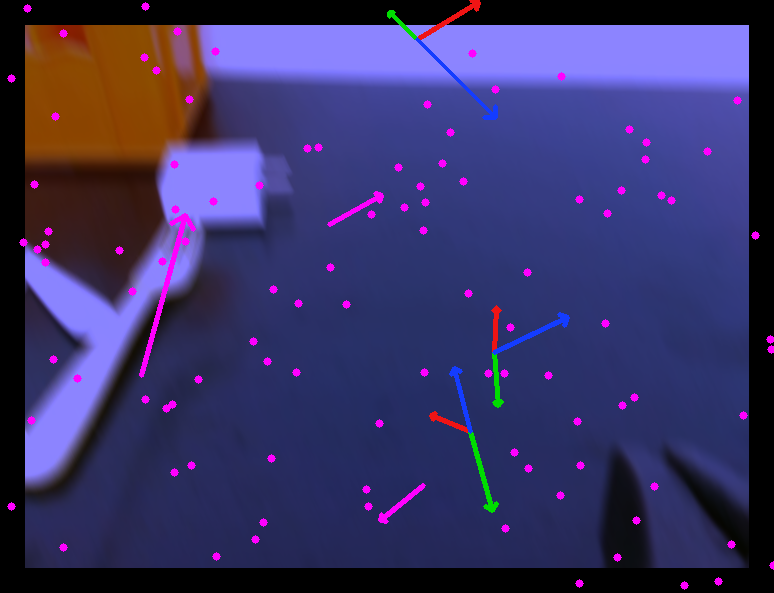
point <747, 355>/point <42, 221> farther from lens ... Point <42, 221>.
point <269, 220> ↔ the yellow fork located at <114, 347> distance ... 13.1 cm.
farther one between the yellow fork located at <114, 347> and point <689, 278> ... Point <689, 278>.
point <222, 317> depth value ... 34.2 cm.
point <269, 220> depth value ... 41.0 cm.
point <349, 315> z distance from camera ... 34.6 cm.
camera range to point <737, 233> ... 41.1 cm.
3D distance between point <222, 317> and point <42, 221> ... 14.2 cm.
